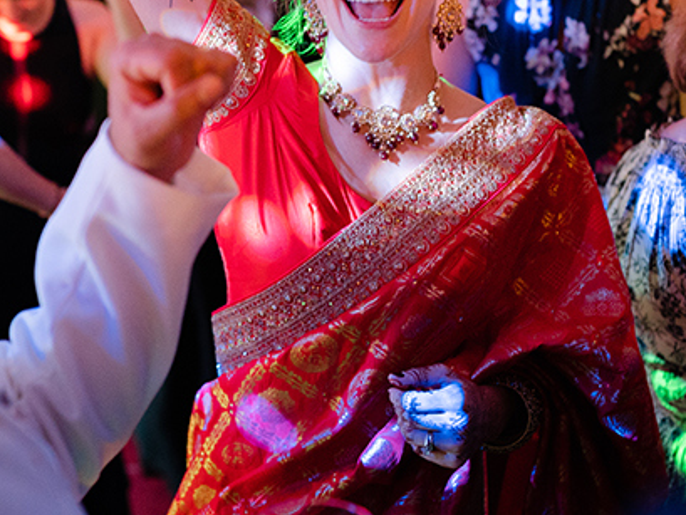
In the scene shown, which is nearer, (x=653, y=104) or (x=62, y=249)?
(x=62, y=249)

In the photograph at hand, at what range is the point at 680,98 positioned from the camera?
2.12m

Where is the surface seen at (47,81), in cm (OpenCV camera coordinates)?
(-74, -44, 244)

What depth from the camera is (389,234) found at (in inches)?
50.0

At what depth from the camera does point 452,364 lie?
1.27m

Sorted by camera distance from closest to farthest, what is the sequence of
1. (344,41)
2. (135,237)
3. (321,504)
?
(135,237) < (321,504) < (344,41)

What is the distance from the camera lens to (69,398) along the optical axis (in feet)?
2.27

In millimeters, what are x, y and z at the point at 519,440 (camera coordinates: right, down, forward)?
(230, 239, 1297)

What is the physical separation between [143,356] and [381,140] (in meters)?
0.69

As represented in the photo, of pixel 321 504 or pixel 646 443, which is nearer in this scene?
pixel 321 504

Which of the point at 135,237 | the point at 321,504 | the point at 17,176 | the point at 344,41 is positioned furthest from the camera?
the point at 17,176

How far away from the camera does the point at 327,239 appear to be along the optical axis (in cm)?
128

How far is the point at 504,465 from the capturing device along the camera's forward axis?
4.38 ft

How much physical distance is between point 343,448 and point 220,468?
6.4 inches

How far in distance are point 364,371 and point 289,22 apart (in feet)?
1.92

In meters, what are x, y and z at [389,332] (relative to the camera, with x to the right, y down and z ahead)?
(0.06, 0.10, 1.25)

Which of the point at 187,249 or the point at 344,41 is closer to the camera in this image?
the point at 187,249

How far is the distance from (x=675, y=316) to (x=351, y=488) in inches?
22.2

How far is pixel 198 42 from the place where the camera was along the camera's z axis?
1273mm

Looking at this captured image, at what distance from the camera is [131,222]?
0.65 m

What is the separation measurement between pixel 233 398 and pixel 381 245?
28 cm

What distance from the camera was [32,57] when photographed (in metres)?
2.44

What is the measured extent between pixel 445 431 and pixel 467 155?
37 cm
